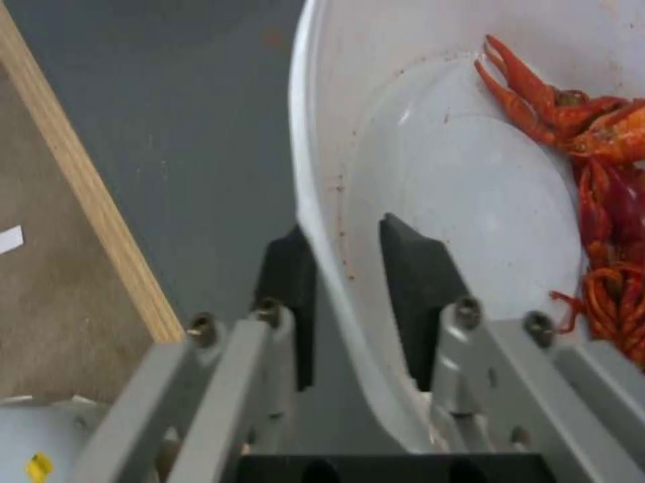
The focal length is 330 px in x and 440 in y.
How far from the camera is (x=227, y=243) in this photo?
181mm

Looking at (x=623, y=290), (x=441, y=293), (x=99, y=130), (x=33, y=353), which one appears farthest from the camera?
(x=33, y=353)

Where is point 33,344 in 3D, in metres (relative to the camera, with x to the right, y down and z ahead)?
(-0.777, 0.216, 0.867)

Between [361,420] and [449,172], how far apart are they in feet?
0.355

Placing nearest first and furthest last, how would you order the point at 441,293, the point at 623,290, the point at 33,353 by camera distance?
1. the point at 441,293
2. the point at 623,290
3. the point at 33,353

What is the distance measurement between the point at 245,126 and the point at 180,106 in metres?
0.041

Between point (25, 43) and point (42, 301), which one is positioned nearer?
point (25, 43)

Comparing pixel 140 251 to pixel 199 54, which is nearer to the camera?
pixel 140 251

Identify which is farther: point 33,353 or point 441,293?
point 33,353

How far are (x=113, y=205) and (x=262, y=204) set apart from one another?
0.083 m

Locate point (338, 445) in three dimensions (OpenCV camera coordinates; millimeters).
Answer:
(8, 79, 164)

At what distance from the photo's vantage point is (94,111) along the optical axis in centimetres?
19.2

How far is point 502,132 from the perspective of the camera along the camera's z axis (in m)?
0.180

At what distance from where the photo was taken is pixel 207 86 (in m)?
0.201

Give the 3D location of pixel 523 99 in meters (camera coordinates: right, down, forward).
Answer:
(0.111, -0.057, 0.179)

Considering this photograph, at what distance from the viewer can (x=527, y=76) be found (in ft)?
0.576

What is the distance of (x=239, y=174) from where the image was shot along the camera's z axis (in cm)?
19.0

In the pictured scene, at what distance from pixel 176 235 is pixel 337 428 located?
0.382 ft

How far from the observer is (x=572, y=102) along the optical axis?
17.3 cm

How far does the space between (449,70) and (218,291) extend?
15.5cm

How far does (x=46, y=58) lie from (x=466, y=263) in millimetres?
260

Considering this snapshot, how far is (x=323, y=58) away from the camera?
138 mm

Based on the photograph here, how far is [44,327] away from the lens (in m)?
0.879
